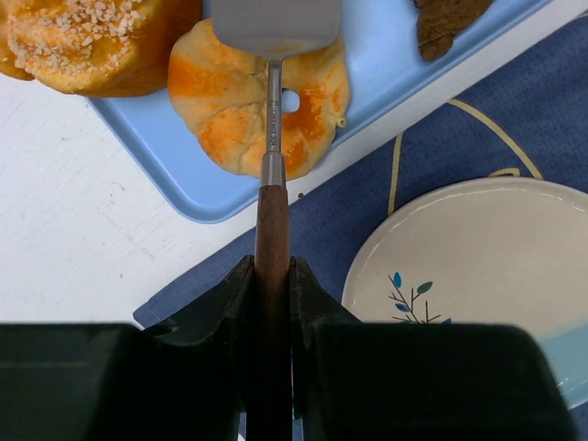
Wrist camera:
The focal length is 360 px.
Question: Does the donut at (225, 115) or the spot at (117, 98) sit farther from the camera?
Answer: The spot at (117, 98)

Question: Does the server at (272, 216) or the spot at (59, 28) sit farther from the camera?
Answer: The spot at (59, 28)

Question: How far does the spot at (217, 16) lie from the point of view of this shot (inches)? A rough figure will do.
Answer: 6 inches

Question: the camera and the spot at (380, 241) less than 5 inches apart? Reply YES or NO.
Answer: NO

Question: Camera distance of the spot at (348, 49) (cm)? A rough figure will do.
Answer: 22 centimeters

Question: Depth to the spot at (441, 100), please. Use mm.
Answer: 226 millimeters

